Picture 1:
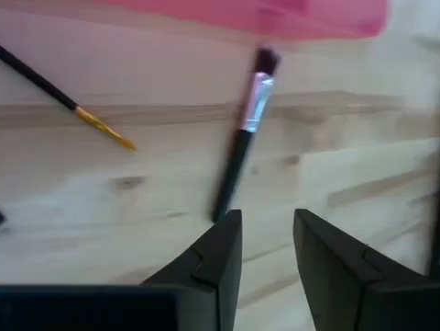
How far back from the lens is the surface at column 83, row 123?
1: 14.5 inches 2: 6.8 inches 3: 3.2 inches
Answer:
2: 6.8 inches
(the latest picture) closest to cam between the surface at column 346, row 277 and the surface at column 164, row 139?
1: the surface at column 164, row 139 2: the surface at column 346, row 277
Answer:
2: the surface at column 346, row 277
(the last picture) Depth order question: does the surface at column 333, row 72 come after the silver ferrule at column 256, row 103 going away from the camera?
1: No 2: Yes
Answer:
2: Yes
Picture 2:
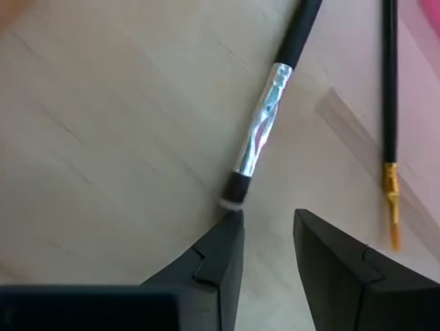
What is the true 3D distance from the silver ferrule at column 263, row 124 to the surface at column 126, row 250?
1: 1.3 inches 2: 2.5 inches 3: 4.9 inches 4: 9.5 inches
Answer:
2: 2.5 inches
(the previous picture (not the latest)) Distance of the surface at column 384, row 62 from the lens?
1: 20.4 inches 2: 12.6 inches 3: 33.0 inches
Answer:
2: 12.6 inches
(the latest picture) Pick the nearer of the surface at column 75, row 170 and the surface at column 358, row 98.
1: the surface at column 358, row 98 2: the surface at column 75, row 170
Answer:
2: the surface at column 75, row 170
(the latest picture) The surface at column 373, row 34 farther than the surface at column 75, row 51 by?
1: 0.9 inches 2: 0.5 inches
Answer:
1: 0.9 inches
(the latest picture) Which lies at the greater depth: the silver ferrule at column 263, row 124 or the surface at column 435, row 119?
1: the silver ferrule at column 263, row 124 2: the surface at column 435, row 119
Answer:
2: the surface at column 435, row 119
